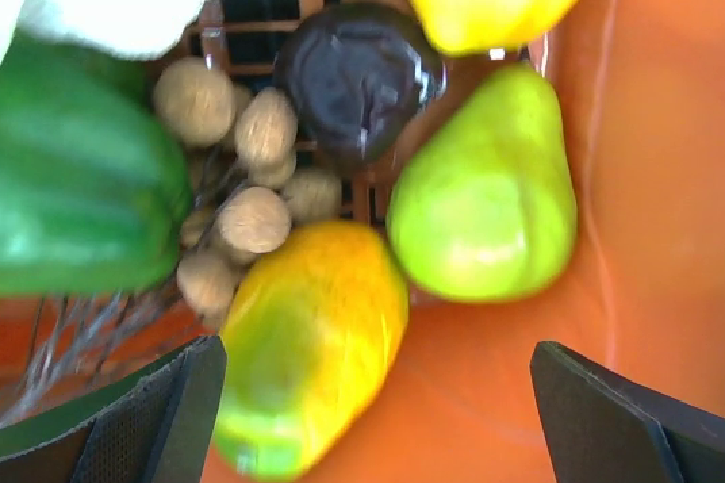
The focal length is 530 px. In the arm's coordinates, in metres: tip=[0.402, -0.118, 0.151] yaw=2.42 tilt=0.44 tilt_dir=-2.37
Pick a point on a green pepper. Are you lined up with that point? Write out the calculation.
Green pepper: at (73, 198)
Spot straight below the gripper: (374, 274)
Offset right in the picture ≈ -0.085 m
Offset up in the picture ≈ 0.037 m
Picture right, in the arm's axes = (cos(yaw), sin(yaw)) = (cos(2.42), sin(2.42)) = (-0.751, 0.661)
Picture up, in the arm's axes = (-sin(yaw), cos(yaw)) = (-0.661, -0.751)
Move = offset right × picture right + offset up × picture up = -0.085 × (-0.751, 0.661) + 0.037 × (-0.661, -0.751) = (0.039, -0.084) m
New position = tip + move = (0.402, -0.118) + (0.039, -0.084) = (0.441, -0.202) m
Length of the move = √(0.039² + (-0.084)²) = 0.093 m
Lined up (within 0.02 m)? 0.093 ≥ 0.02, so no
